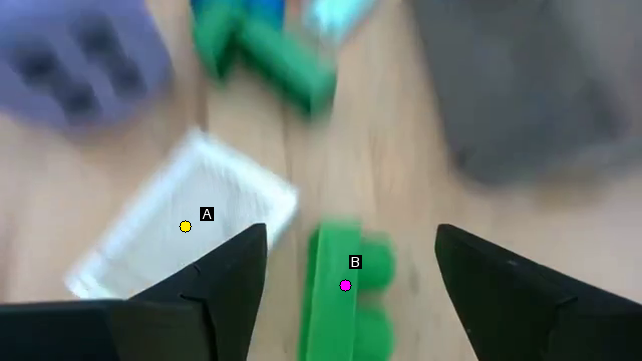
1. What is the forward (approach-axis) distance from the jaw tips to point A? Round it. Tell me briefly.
4 cm forward.
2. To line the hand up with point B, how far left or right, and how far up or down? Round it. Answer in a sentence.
Translate 0 cm left and 3 cm down.
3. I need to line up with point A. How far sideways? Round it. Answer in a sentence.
It comes to 7 cm left.
